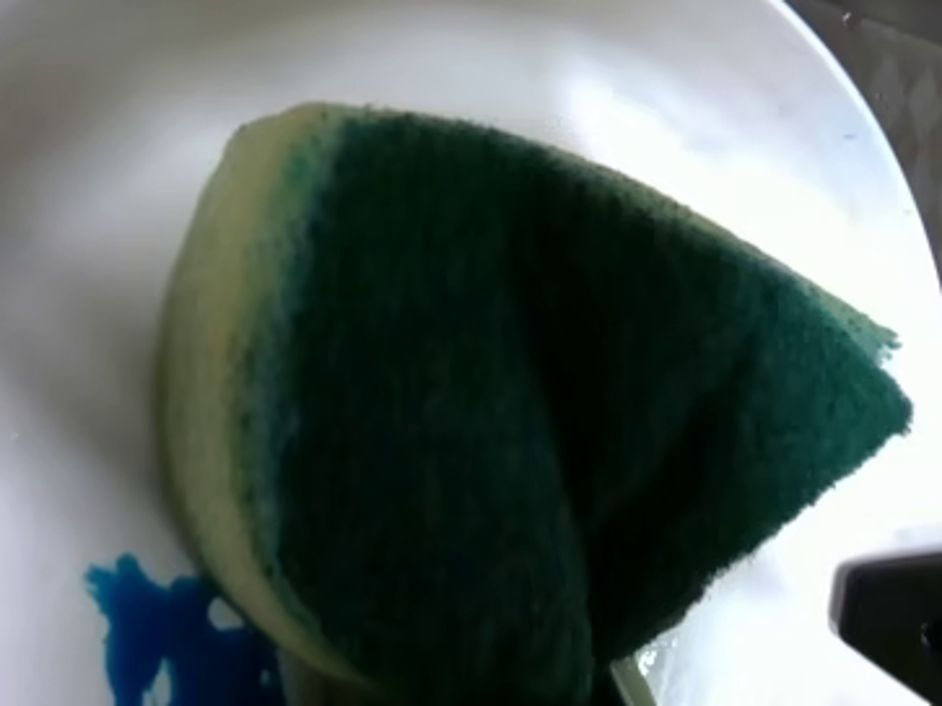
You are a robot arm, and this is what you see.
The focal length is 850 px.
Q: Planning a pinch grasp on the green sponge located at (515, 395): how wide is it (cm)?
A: 6.3 centimeters.
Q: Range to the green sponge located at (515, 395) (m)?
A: 0.078 meters.
